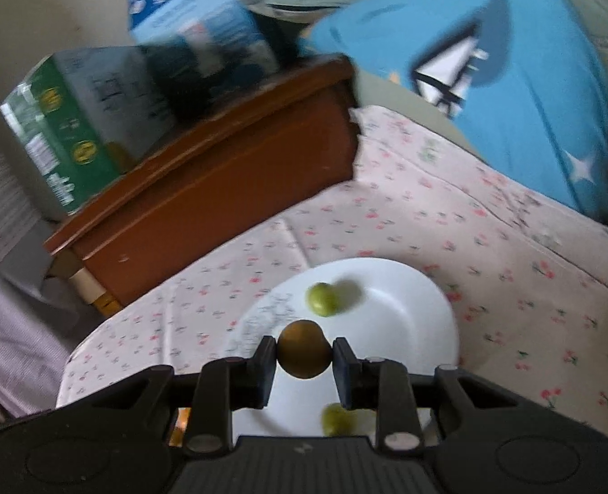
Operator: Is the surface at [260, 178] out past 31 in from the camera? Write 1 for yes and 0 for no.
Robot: 0
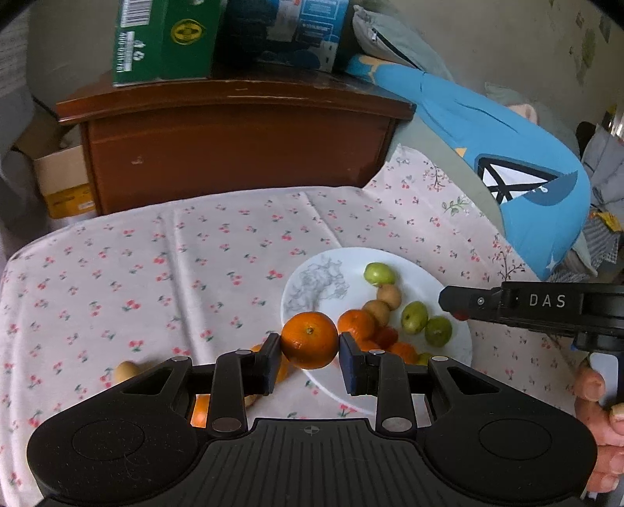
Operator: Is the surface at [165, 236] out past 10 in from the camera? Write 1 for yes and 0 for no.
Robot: 1
